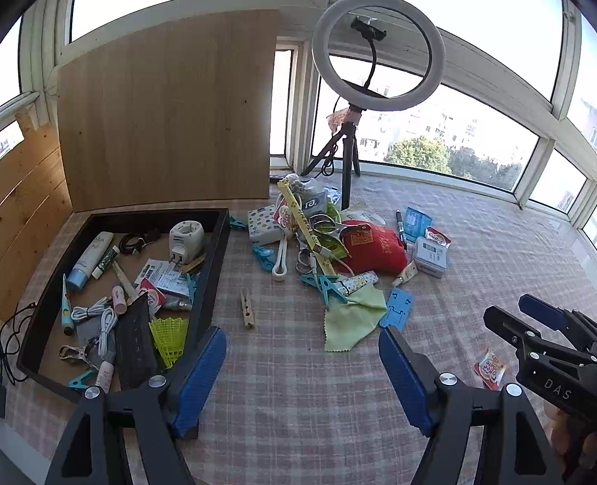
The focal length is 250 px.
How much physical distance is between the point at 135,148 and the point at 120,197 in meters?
0.128

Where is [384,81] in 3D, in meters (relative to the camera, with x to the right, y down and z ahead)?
(0.203, -0.394, 0.485)

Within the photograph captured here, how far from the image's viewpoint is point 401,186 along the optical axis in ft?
2.040

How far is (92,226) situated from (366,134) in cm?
69.0

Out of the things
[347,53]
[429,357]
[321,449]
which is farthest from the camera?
[347,53]

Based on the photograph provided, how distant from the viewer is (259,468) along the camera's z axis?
180 mm

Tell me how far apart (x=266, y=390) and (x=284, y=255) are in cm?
20.7

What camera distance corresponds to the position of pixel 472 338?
0.307 metres

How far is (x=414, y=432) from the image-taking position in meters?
0.212

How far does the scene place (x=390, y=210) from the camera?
533 mm

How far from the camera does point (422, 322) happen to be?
0.330 meters

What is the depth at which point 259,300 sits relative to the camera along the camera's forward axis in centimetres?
34.3

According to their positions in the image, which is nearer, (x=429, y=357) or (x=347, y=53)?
(x=429, y=357)

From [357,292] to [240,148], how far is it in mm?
346

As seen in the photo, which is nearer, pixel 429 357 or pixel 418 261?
pixel 429 357

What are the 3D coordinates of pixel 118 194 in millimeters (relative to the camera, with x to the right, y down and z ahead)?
(-424, -123, 469)

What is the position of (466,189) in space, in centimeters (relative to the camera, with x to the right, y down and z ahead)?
(55.4, -18.9, 67.7)

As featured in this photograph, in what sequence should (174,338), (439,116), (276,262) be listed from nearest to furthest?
(174,338)
(276,262)
(439,116)

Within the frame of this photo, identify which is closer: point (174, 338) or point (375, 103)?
point (174, 338)

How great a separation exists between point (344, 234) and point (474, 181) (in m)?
0.648

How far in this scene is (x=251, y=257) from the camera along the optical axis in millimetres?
402

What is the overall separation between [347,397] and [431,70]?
559 mm

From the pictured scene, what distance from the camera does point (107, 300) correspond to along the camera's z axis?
0.291 meters
